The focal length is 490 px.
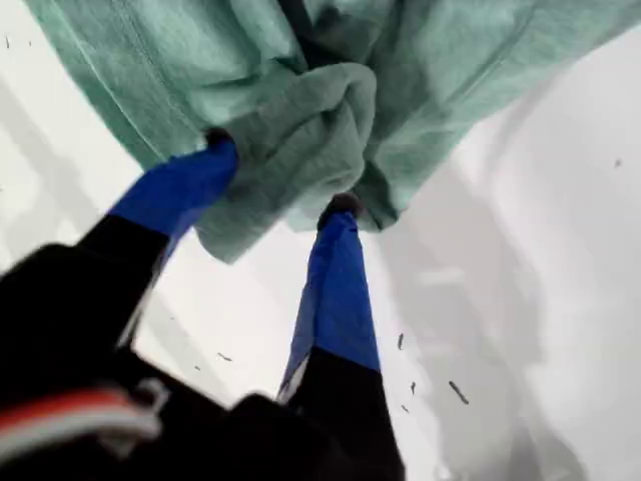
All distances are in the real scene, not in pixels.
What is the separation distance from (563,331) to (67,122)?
1.022 feet

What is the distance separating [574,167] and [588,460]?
0.155 m

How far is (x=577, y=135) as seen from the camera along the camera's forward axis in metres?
0.189

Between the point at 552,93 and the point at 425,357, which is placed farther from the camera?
the point at 425,357

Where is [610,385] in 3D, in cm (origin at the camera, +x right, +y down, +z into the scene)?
(13.5, 6.6, 22.7)

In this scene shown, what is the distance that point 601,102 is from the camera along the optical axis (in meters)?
0.182

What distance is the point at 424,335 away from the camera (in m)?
0.255

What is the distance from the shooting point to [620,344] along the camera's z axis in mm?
216

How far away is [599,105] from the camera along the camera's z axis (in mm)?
182

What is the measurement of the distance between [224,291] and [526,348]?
0.567 feet

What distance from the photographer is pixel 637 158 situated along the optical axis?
0.186 meters

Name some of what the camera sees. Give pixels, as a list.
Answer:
- tshirt (301, 130)

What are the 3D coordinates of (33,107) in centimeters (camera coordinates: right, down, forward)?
(-18.7, -8.8, 32.8)

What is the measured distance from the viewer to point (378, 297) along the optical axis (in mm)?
255

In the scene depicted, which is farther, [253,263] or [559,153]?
[253,263]

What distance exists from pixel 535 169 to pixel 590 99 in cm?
3.2

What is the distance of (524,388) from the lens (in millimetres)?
248
